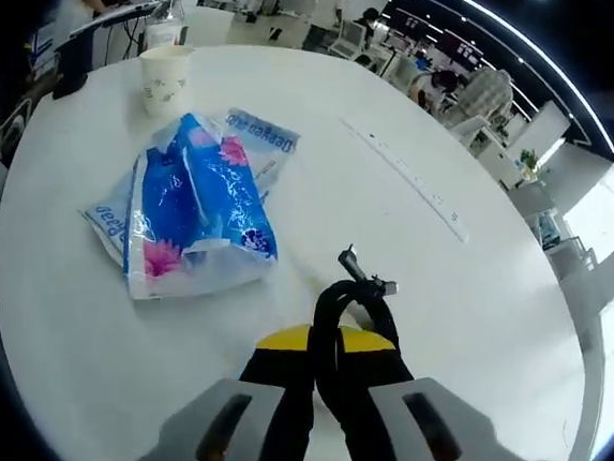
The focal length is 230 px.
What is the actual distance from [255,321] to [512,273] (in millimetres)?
467

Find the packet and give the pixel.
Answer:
[193,202]

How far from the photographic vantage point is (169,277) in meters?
0.108

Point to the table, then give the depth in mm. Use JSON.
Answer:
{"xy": [482, 298], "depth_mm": 232}

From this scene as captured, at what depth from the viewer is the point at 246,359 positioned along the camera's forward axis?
12.6 cm

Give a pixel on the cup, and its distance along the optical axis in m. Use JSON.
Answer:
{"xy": [163, 78], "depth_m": 0.174}

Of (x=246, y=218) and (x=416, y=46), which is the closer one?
(x=246, y=218)

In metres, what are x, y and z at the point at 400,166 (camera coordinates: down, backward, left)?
(-0.104, -0.333, -0.149)

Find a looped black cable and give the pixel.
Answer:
(354, 298)

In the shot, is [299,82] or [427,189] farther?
[299,82]

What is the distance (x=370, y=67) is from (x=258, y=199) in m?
2.998

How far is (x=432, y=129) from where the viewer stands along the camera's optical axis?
1.874ft

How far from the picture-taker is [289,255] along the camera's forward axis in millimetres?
181

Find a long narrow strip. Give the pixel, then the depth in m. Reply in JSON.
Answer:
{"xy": [407, 180], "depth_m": 0.316}

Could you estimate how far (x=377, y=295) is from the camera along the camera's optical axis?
0.146m

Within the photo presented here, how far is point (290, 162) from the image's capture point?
9.68 inches

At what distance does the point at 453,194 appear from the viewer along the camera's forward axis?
360 mm

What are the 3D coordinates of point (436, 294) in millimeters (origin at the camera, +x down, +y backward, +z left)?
(70, -209, -139)

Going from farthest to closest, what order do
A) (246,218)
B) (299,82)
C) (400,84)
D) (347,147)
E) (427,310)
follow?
(400,84)
(299,82)
(347,147)
(427,310)
(246,218)

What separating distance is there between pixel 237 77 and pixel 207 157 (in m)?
0.302

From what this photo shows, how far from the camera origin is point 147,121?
8.19 inches

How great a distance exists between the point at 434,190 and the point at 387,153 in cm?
10.2
